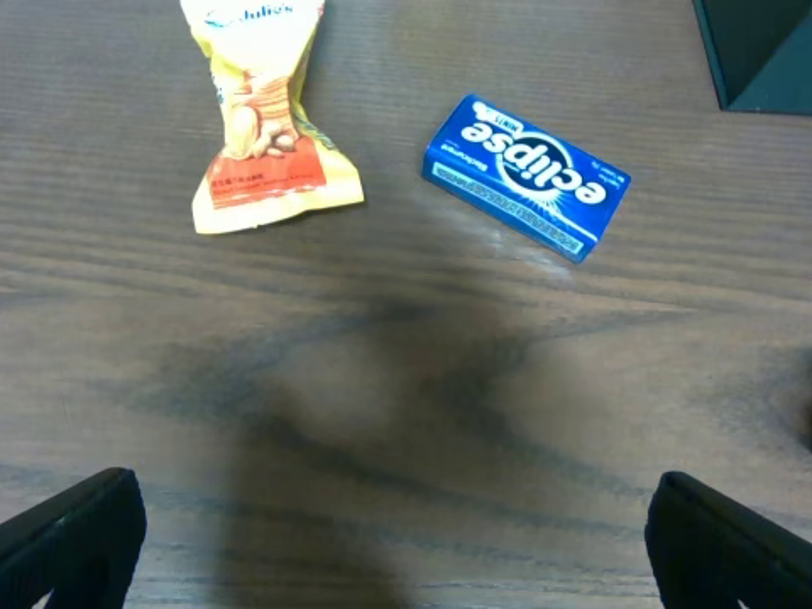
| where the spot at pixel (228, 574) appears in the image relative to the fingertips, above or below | below |
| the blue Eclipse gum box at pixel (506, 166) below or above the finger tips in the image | above |
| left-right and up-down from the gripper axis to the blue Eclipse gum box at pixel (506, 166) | right: 5 centimetres / up: 3 centimetres |
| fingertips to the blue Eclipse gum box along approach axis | 15 centimetres |
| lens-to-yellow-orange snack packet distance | 21 centimetres |
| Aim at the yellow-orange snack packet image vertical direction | up |
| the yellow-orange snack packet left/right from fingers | left: 4 centimetres |
